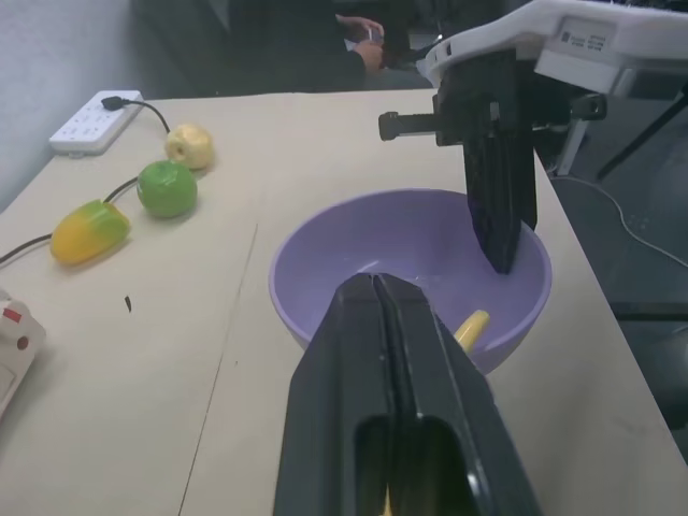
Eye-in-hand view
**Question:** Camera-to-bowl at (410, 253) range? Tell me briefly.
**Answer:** 0.268 m, roughly.

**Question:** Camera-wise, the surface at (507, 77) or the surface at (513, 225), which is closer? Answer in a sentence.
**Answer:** The surface at (507, 77) is nearer.

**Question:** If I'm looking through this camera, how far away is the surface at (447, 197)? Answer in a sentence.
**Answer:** It's 0.247 m away.

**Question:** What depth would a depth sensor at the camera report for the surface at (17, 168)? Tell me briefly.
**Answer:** 0.647 m or so.

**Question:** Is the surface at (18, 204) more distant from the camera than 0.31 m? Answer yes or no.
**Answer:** Yes

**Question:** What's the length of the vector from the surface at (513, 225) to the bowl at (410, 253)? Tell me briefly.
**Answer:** Estimated: 0.067 m.

